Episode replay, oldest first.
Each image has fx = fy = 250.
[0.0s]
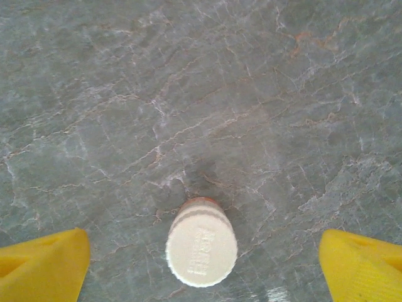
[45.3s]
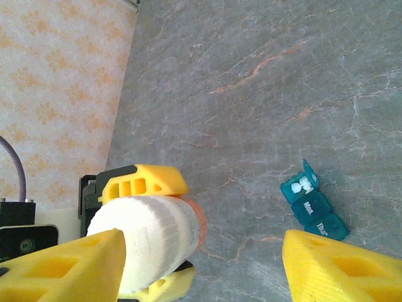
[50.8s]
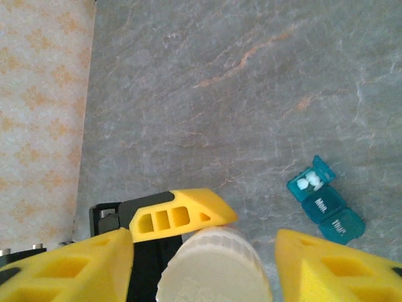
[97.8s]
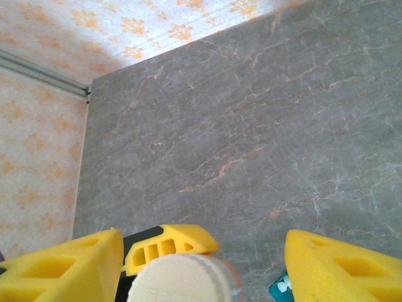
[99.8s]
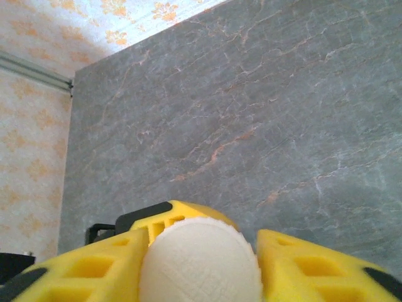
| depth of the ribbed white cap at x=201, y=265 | 8 cm |
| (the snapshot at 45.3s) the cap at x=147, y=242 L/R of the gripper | Left |
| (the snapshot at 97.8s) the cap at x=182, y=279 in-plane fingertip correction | 1 cm to the left / 2 cm down |
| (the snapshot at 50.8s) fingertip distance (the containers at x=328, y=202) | 22 cm |
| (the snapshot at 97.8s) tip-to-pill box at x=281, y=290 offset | 11 cm to the right / 25 cm down / 15 cm forward |
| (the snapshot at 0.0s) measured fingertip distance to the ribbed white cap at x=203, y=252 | 5 cm |
